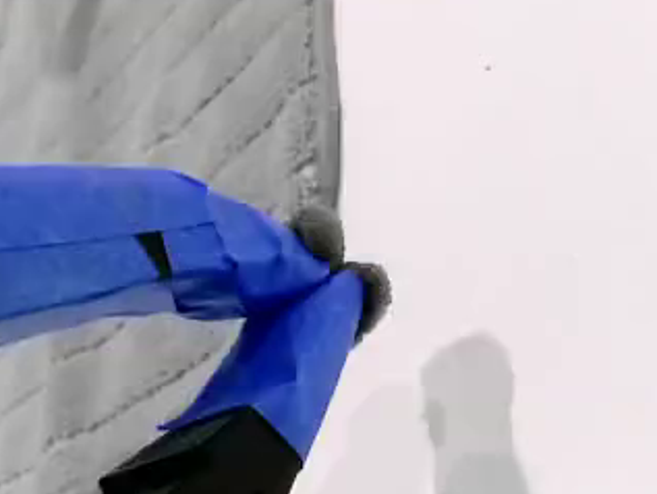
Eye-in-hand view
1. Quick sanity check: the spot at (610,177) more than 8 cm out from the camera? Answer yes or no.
Yes.
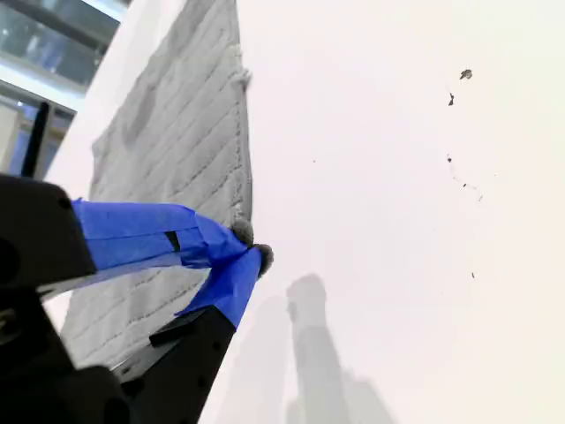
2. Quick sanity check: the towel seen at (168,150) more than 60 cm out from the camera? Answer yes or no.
No.
